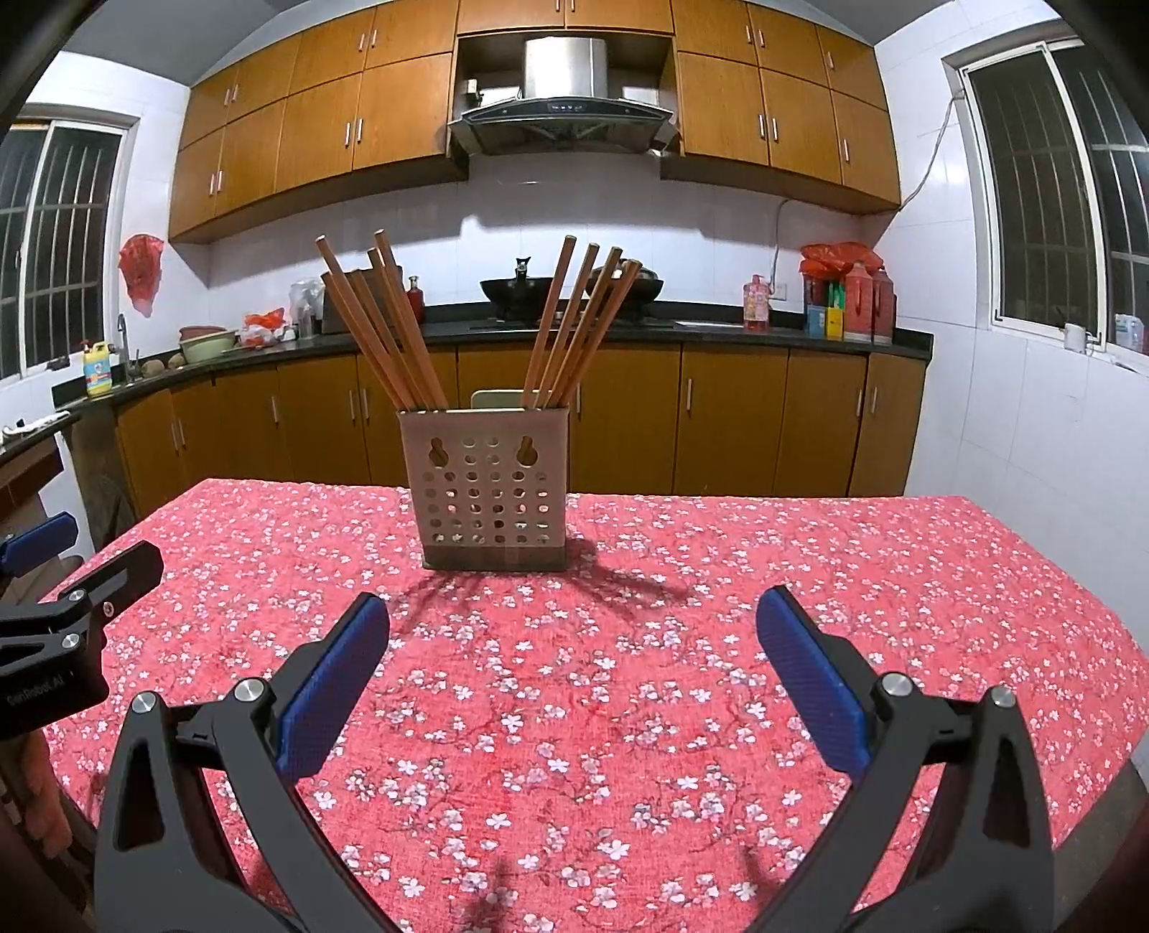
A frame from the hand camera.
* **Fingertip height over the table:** 5.4 in
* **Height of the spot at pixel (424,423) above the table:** 5.2 in
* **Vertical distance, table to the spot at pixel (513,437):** 4.8 in
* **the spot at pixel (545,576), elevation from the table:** 0.0 in
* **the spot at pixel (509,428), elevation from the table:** 5.1 in
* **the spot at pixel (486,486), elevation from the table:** 3.1 in
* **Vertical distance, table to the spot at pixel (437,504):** 2.5 in
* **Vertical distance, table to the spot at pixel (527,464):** 3.8 in
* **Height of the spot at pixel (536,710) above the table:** 0.0 in
